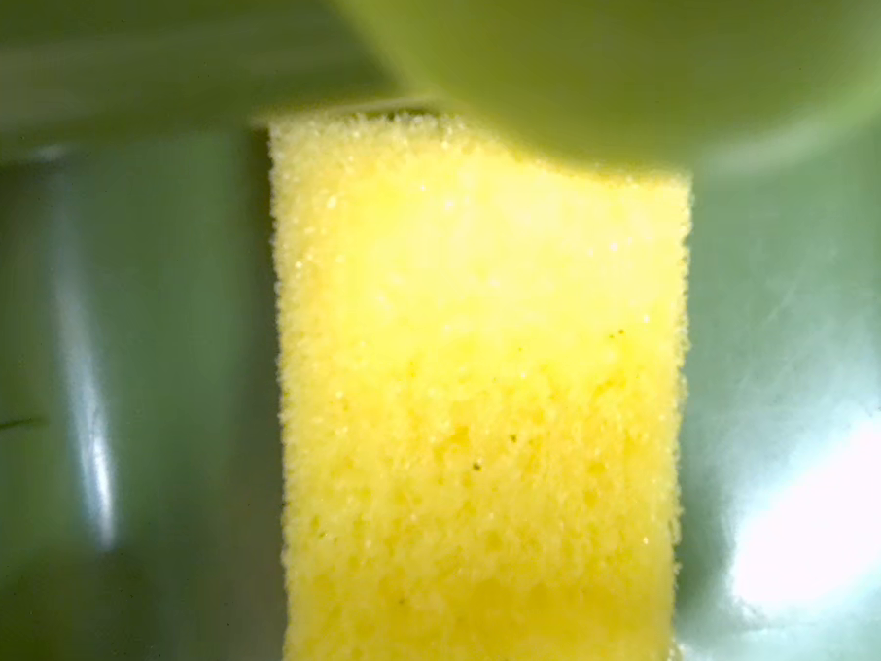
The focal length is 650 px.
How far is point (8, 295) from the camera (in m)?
0.108
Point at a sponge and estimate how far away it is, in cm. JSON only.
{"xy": [475, 477], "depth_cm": 10.2}
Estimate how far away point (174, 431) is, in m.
0.123
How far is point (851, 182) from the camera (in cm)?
12.7
